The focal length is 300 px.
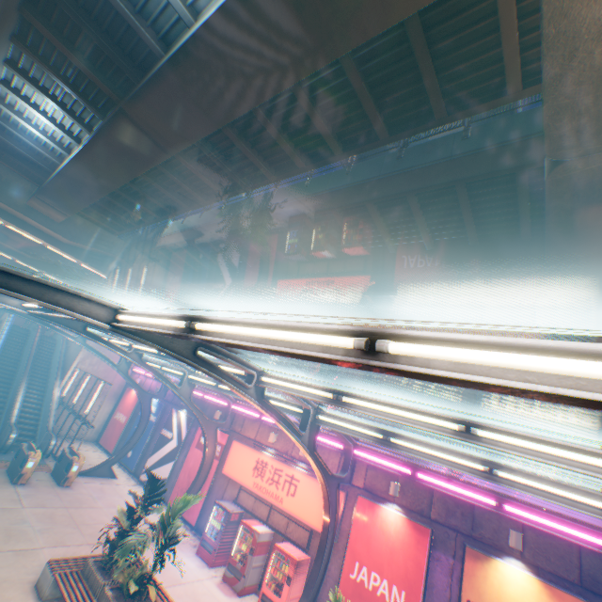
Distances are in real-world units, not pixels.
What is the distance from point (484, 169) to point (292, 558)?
14889mm

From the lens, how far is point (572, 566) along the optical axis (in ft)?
25.3

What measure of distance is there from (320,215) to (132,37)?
9.29m

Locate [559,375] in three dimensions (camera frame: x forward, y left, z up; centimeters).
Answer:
(149, -127, -37)

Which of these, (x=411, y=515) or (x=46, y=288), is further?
(x=411, y=515)

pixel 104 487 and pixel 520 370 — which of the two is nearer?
pixel 520 370

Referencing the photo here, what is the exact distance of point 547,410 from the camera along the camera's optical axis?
84.6ft

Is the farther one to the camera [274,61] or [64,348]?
[64,348]

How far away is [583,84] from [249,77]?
285 inches

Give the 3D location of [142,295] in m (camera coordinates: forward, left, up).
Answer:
(26.28, 13.84, 0.45)

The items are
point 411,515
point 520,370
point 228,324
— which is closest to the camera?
point 520,370

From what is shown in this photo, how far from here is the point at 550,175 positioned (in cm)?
780

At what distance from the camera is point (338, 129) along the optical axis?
411 inches

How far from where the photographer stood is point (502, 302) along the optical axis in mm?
16109

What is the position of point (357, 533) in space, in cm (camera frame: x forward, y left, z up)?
(1061, -201, -821)

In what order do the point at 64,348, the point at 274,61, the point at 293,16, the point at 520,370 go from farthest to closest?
the point at 64,348, the point at 274,61, the point at 293,16, the point at 520,370

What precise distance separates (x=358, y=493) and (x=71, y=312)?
11218 mm

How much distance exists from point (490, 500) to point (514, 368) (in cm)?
952

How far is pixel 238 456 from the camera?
49.0 ft

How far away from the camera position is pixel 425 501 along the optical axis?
10039 millimetres

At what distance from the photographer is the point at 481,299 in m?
16.8

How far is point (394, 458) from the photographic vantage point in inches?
434

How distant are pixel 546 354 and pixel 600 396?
11.2 inches
